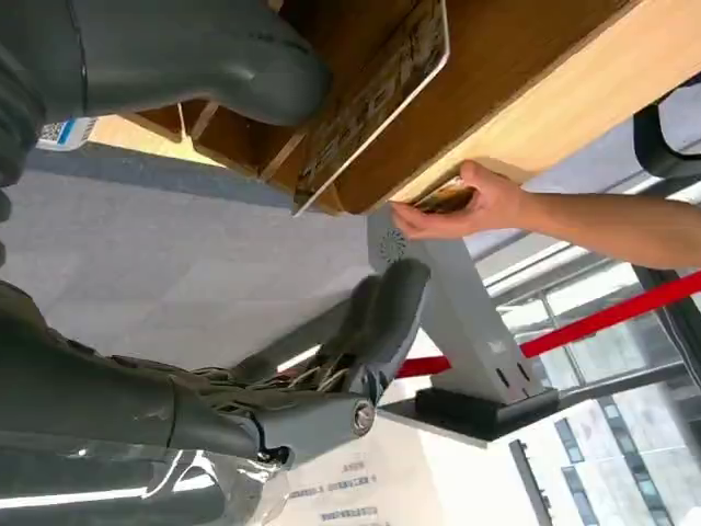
Question: Which one is closer to the lens, the spot at (103, 129) or the spot at (199, 221), in this image? Return JSON.
Answer: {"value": "spot at (103, 129)"}

Question: Does the spot at (151, 294) fall at a range of less than 4.6 meters from the camera? Return JSON.
Answer: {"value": true}

Question: Is a patterned brown card visible? Return JSON.
Answer: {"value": true}

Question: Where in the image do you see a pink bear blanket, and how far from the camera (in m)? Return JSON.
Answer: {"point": null, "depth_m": null}

